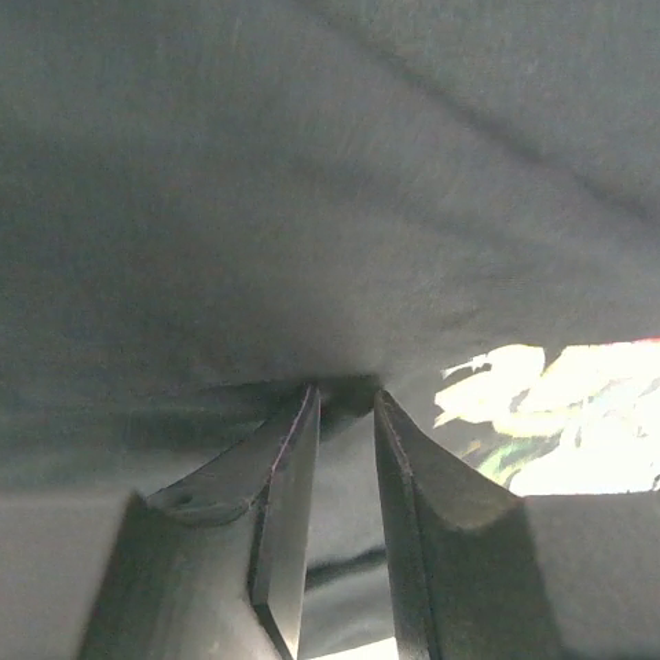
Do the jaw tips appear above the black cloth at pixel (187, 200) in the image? No.
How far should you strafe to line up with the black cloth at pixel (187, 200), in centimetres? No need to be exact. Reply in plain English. Roughly 3cm to the left.
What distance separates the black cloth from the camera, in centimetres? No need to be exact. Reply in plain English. I'd estimate 10cm.
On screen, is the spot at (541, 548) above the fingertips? No.
